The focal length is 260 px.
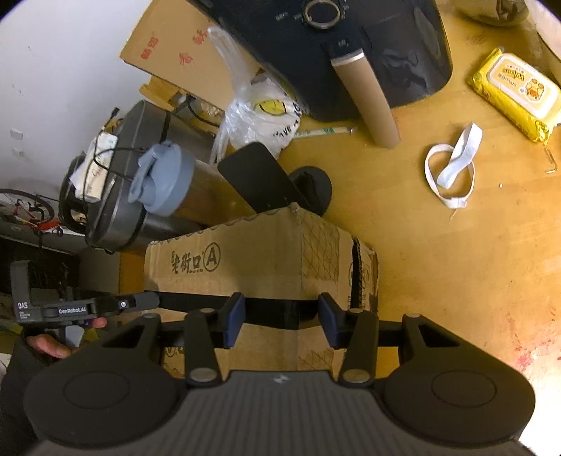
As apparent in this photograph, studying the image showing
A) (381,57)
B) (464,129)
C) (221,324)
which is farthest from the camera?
(464,129)

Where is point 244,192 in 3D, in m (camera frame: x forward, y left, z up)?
(0.298, 0.041, 0.052)

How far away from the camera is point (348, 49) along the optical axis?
18.1cm

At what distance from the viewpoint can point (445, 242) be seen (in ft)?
0.792

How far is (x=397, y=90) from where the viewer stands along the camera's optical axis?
261 mm

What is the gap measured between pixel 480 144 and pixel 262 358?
1.052ft

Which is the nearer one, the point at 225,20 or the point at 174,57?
the point at 225,20

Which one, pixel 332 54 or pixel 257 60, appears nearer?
pixel 332 54

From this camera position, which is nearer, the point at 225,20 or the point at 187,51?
the point at 225,20

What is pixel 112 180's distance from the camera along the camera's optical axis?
1.087 feet

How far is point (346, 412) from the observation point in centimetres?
4.3

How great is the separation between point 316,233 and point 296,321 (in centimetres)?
4.9

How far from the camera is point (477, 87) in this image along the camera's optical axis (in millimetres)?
221

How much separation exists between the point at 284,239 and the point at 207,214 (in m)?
0.217

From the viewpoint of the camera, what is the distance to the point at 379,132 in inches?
9.88

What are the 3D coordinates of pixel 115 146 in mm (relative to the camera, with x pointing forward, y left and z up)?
(368, 285, 158)

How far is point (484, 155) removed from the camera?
0.224 meters

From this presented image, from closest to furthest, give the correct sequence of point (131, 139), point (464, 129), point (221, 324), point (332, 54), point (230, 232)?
point (221, 324)
point (230, 232)
point (332, 54)
point (464, 129)
point (131, 139)

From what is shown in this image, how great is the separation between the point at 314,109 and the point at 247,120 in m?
0.096

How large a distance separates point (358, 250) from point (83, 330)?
302 mm

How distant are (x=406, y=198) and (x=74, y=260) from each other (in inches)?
197.88

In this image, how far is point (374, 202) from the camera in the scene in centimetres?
30.1

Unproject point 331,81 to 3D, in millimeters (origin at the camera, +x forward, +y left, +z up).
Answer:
(264, -61, 184)
